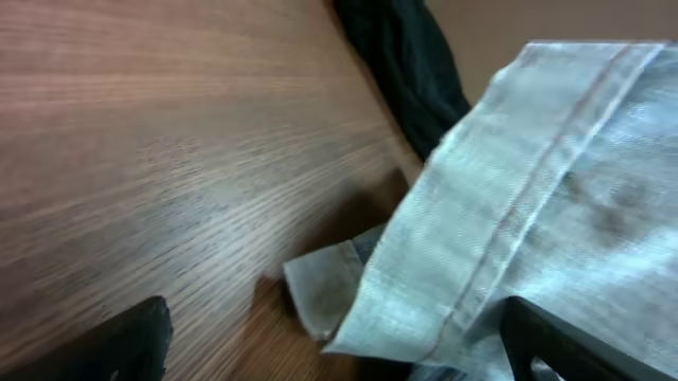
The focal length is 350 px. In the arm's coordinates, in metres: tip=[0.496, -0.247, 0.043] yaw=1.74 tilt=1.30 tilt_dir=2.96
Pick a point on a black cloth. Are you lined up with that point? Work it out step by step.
Black cloth: at (394, 35)
Spot straight below the gripper: (220, 344)
Error right in the picture ≈ 0.092 m
Error up in the picture ≈ 0.305 m
Picture right, in the arm's axes = (cos(yaw), sin(yaw)) = (cos(1.74), sin(1.74)) = (-0.168, 0.986)
Picture up, in the arm's axes = (-sin(yaw), cos(yaw)) = (-0.986, -0.168)
Move = error right × picture right + error up × picture up = 0.092 × (-0.168, 0.986) + 0.305 × (-0.986, -0.168) = (-0.316, 0.039) m
Goal = tip + move = (0.496, -0.247) + (-0.316, 0.039) = (0.180, -0.208) m
Distance to move = √((-0.316)² + 0.039²) = 0.318 m
Lined up (within 0.02 m)? 0.318 ≥ 0.02, so no
